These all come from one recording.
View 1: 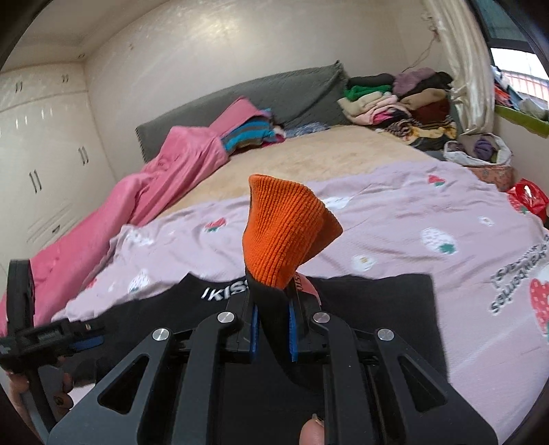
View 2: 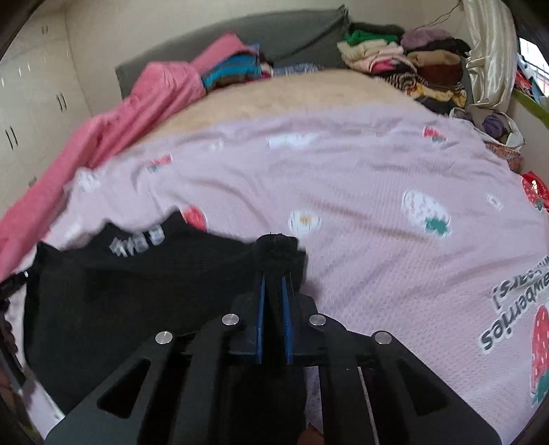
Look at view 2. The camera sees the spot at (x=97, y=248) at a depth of 221 millimetres.
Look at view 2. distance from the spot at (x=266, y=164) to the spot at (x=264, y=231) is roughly 134 millimetres
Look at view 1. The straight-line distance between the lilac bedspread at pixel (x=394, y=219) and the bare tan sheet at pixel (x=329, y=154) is 636 millimetres.
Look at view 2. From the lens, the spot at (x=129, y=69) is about 1271 millimetres away.
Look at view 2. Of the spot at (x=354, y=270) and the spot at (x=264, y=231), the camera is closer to the spot at (x=354, y=270).
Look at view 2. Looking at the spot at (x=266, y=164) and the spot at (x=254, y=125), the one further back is the spot at (x=254, y=125).
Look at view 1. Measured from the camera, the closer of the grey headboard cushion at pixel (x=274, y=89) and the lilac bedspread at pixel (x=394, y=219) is the lilac bedspread.
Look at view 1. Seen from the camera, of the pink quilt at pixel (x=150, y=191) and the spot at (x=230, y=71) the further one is the spot at (x=230, y=71).
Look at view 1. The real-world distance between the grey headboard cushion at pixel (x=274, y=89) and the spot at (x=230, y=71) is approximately 541 millimetres.
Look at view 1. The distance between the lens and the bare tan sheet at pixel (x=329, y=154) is 906 millimetres.
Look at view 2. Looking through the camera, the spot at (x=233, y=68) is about 1118 millimetres away.
